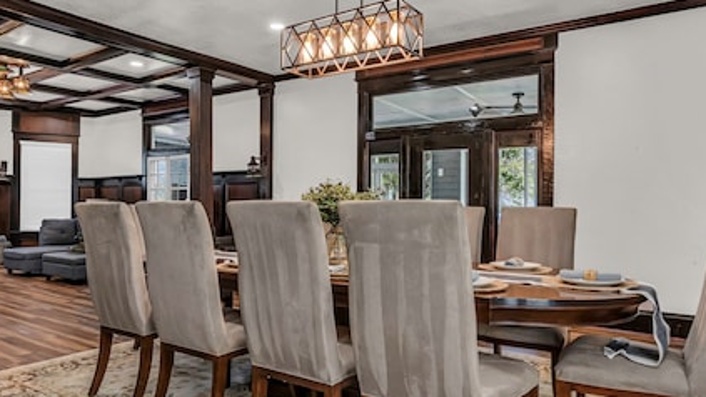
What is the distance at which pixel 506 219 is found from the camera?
3.44 m

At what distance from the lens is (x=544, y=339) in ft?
8.21

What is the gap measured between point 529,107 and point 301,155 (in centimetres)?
294

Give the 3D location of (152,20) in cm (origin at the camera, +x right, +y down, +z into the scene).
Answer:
(-185, -164, 488)

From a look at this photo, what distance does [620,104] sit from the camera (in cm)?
464

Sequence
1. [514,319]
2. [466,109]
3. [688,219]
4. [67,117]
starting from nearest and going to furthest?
[514,319]
[688,219]
[466,109]
[67,117]

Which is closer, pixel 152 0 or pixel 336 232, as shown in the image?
pixel 336 232

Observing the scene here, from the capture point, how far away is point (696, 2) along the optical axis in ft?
13.9

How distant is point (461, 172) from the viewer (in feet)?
18.2

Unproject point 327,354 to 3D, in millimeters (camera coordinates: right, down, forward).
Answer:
(-91, 568, 1899)

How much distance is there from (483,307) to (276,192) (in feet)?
18.0

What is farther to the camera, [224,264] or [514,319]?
[224,264]

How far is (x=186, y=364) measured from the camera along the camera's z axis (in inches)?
135

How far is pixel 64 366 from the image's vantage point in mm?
3326

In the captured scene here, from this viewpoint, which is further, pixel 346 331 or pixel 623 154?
pixel 623 154

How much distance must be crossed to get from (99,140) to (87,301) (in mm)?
4987

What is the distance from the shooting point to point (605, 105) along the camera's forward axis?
15.5 ft

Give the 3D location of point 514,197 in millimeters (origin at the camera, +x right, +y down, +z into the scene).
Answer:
(1606, -6, 5223)

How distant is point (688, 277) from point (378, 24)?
3.41 m

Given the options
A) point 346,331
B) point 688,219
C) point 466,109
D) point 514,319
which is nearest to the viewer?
point 514,319

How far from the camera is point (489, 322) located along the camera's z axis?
1854 millimetres

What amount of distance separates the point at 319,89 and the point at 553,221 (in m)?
4.07

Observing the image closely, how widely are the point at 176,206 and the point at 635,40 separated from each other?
4204mm
